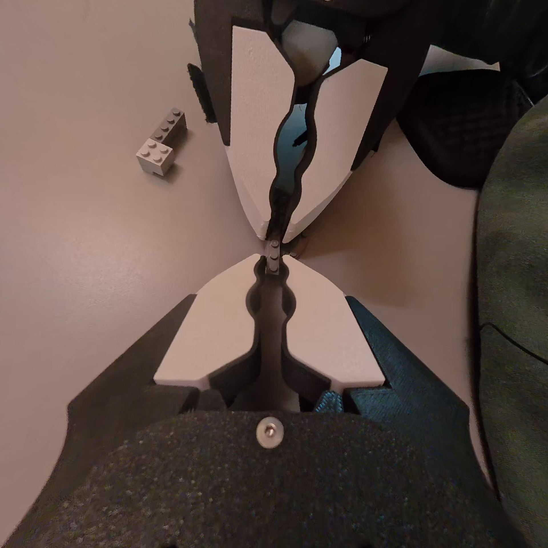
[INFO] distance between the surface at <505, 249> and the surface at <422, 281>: 0.053 m
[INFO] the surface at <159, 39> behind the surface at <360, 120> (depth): 0.086 m
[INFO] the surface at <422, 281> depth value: 0.179 m
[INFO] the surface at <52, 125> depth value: 0.150 m
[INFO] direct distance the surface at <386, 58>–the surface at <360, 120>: 0.022 m
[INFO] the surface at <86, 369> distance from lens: 0.117 m
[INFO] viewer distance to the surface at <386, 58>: 0.094 m
